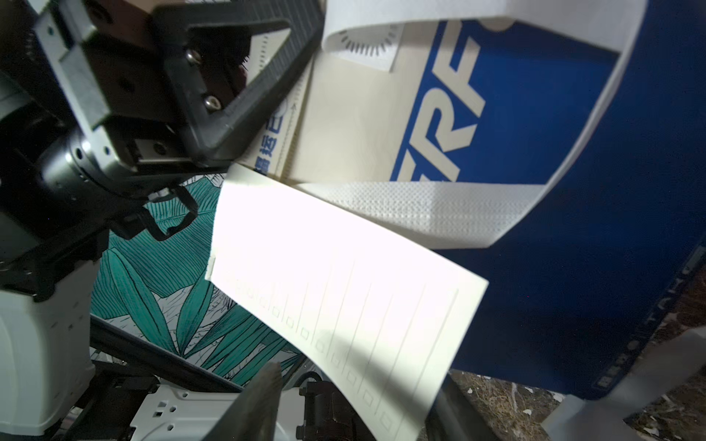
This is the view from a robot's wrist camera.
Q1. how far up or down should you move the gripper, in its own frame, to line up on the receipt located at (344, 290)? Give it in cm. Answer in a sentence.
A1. The gripper should go 2.1 cm up.

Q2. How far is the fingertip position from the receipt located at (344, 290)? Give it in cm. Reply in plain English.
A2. Distance from the fingertips to the receipt located at (344, 290): 2.7 cm.

